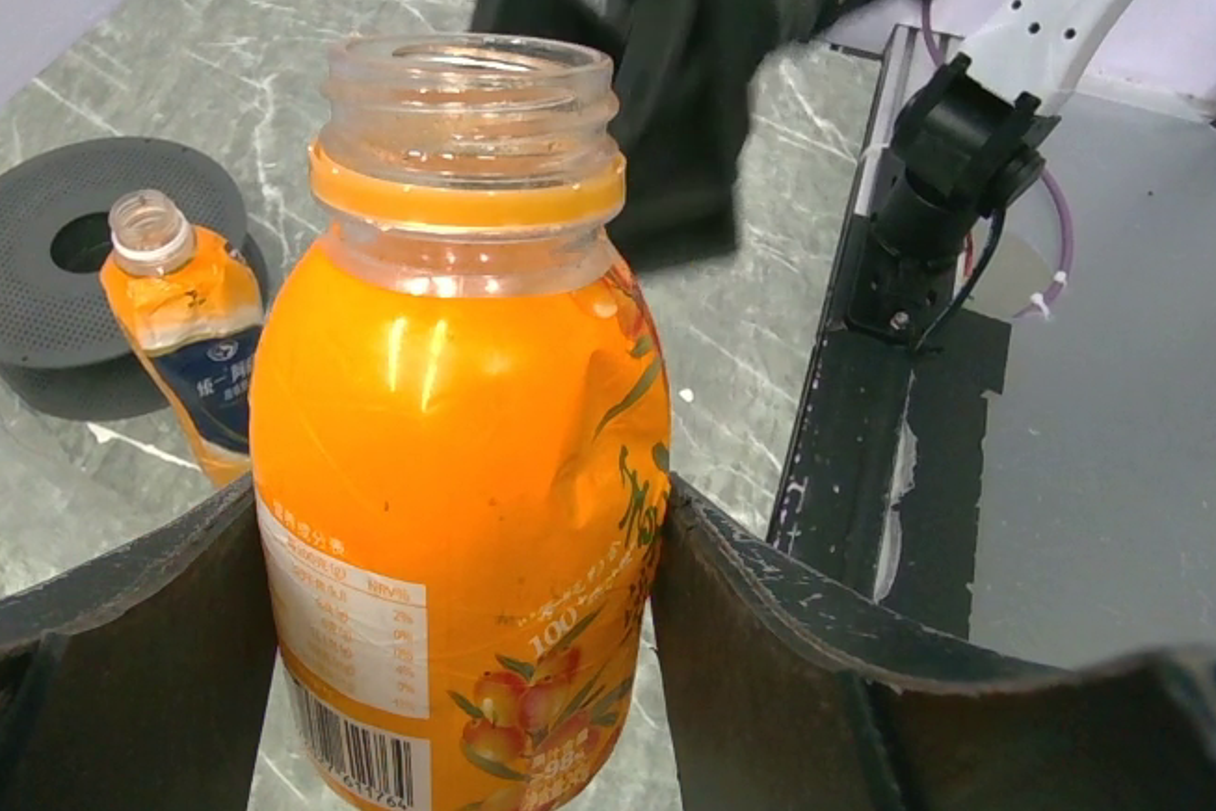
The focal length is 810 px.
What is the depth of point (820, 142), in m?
0.68
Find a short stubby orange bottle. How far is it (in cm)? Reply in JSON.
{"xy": [460, 391], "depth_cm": 9.1}
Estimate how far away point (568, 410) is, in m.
0.10
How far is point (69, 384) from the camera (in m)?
0.50
